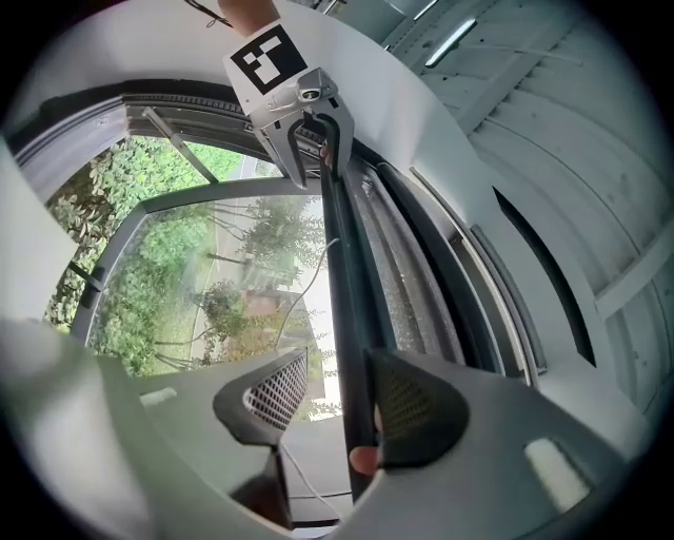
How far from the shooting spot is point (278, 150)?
170mm

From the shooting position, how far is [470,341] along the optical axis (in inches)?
6.17

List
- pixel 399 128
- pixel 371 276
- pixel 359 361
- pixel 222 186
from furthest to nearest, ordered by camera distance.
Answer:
pixel 222 186 > pixel 399 128 > pixel 371 276 > pixel 359 361

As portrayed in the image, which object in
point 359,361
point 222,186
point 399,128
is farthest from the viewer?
point 222,186

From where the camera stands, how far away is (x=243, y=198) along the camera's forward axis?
40.5 cm

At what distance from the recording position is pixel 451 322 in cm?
17.0

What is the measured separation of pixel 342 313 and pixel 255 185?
1.509ft

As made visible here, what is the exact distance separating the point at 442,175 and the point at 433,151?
10.9cm

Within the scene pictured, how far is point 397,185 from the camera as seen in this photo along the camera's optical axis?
339 millimetres

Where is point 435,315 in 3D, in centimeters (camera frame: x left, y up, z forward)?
(-12.0, -5.4, 17.1)

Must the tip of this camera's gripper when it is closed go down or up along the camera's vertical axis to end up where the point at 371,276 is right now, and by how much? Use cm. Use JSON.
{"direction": "up", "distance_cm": 4.8}

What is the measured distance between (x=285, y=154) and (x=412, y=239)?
22.4 cm

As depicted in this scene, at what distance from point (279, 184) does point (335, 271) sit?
406 mm

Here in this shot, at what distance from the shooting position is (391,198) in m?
0.315

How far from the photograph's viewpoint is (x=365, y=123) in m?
0.320

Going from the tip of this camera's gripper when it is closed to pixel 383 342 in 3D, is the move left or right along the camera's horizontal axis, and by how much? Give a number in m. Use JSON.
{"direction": "right", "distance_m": 0.039}

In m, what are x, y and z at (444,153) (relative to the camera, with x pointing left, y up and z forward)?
(-0.345, 0.372, 0.382)

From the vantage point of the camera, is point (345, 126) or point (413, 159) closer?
point (345, 126)

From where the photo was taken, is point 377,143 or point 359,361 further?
point 377,143

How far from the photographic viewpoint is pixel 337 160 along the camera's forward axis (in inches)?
7.50

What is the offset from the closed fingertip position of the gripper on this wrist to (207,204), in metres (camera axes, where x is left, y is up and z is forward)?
(0.379, 0.254, 0.281)

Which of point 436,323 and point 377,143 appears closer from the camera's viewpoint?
point 436,323

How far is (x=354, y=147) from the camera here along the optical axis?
14.27 inches

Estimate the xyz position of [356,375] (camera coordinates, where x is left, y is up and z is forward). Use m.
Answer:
(-0.013, -0.065, 0.088)

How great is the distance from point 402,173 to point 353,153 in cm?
18.4

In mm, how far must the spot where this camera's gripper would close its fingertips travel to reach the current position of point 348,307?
32

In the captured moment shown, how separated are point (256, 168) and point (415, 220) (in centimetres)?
43.0
